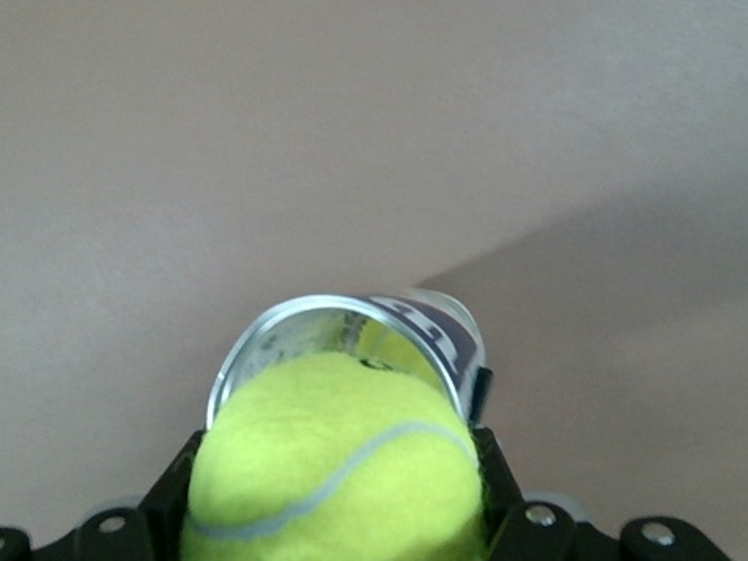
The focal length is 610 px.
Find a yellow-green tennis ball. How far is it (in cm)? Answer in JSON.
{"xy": [336, 497], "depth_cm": 10.5}
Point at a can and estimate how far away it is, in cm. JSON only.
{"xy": [419, 331], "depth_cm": 16.6}
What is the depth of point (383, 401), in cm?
12.3
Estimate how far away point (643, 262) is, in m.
0.357
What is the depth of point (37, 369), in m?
0.408
